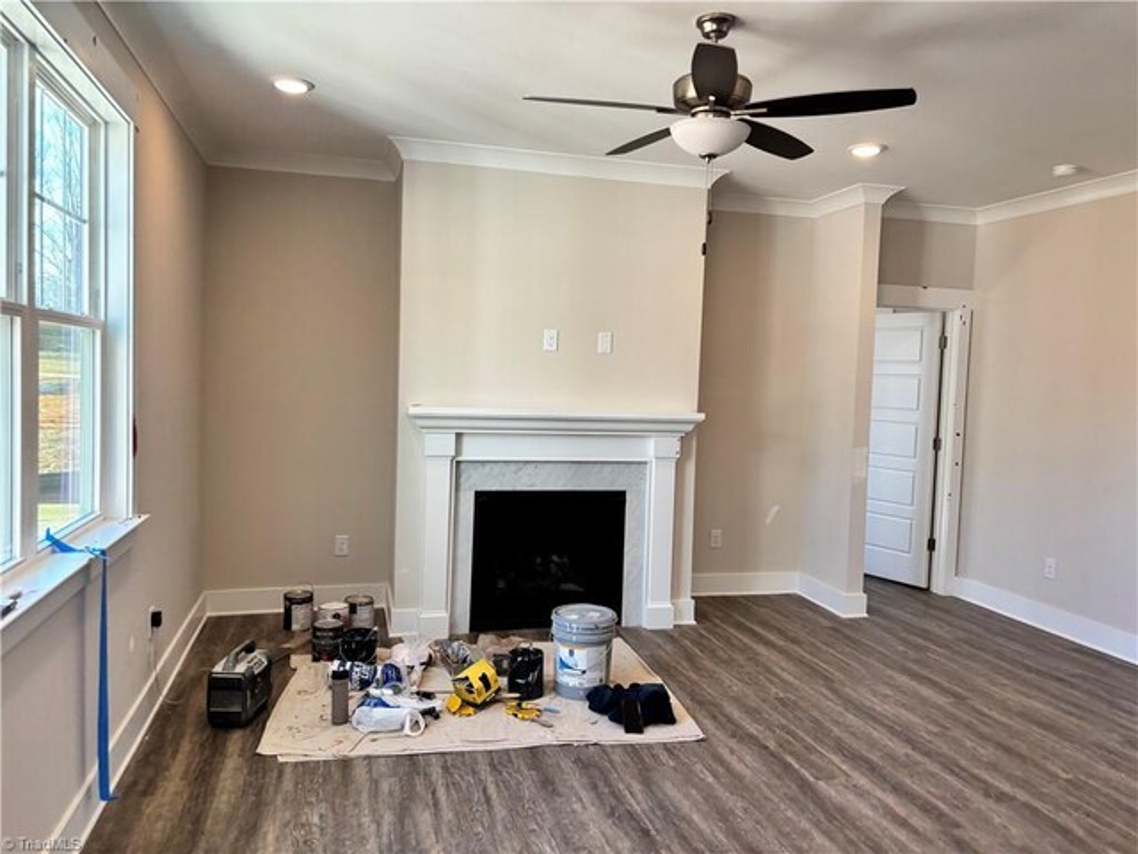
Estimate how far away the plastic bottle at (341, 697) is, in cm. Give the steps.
Edges: (340, 670), (340, 725)
Physical size ≈ 21.7 cm
Apparent size = 725 - 670 = 55 px
Focal length ≈ 760 px
Distance from the camera = focal length * physical size / apparent size = 760 * 21.7 / 55 = 299.9 cm
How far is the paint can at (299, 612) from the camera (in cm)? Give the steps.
Edges: (298, 588), (298, 632)
Physical size ≈ 23.1 cm
Apparent size = 632 - 588 = 44 px
Distance from the camera = focal length * physical size / apparent size = 760 * 23.1 / 44 = 399.0 cm
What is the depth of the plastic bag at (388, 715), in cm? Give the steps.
Edges: (350, 718), (426, 722)
Physical size ≈ 29.3 cm
Apparent size = sqrt((426 - 350)^2 + (722 - 718)^2) = 76 px
Distance from the camera = focal length * physical size / apparent size = 760 * 29.3 / 76 = 293.0 cm
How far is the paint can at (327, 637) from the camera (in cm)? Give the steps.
Edges: (327, 618), (327, 661)
Physical size ≈ 20.5 cm
Apparent size = 661 - 618 = 43 px
Distance from the camera = focal length * physical size / apparent size = 760 * 20.5 / 43 = 362.3 cm
